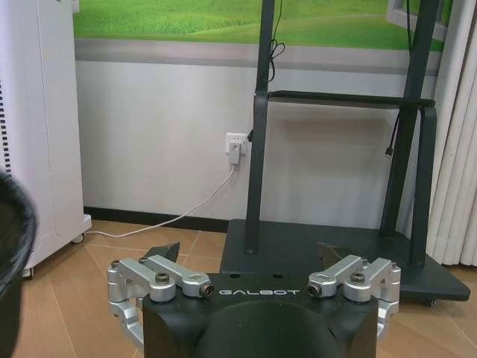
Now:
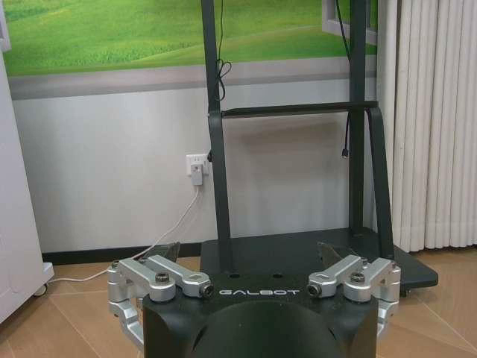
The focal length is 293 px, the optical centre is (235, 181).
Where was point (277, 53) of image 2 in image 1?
[334, 40]
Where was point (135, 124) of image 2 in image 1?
[182, 96]
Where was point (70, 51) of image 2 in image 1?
[131, 18]
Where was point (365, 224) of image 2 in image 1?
[398, 228]
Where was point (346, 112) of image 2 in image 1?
[397, 110]
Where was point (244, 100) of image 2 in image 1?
[292, 85]
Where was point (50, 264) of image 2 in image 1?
[89, 216]
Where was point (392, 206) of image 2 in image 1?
[430, 214]
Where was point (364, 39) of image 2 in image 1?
[430, 34]
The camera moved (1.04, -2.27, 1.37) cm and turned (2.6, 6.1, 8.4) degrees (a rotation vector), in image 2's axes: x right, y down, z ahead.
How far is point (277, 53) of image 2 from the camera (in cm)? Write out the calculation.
Same point in image 1: (334, 40)
Lens distortion: small
With the camera's turn undone = (334, 40) rotated by (-2.6, -6.1, -8.4) degrees = (279, 49)
Disparity in y = 49 - 53 = -4 px, too small to triangulate
Depth: about 112.6 cm
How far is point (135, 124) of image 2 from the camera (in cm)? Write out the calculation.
Same point in image 1: (182, 96)
Lens distortion: small
With the camera's turn undone = (182, 96) rotated by (-2.6, -6.1, -8.4) degrees = (139, 119)
Disparity in y = 119 - 124 = -5 px, too small to triangulate
Depth: about 115.5 cm
